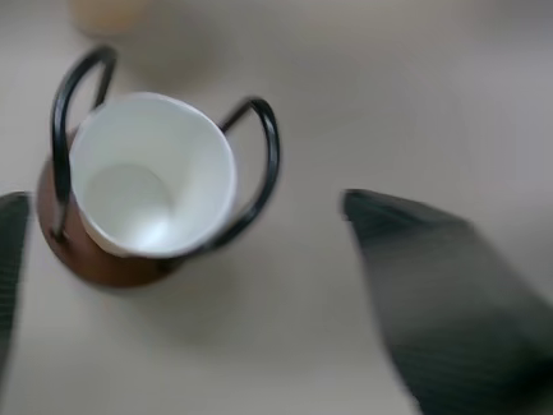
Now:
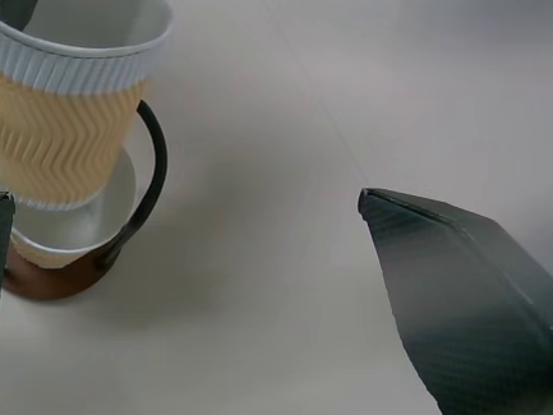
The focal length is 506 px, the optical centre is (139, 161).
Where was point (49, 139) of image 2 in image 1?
moved
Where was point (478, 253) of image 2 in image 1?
on the gripper
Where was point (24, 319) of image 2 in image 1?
[72, 296]
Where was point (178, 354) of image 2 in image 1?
[221, 389]
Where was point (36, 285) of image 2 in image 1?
[92, 264]
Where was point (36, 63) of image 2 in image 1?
moved
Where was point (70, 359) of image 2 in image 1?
[106, 354]
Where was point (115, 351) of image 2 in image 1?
[155, 363]
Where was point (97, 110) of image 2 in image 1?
moved
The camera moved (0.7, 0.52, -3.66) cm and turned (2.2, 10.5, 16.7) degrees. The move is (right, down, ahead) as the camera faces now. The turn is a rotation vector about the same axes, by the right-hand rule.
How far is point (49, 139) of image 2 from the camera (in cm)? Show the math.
Same point in image 1: it moved, so can't triangulate
Depth by eye: about 18.7 cm
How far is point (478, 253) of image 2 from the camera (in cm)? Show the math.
Same point in image 1: it moves with the camera, so can't triangulate
Depth by eye: about 7.0 cm
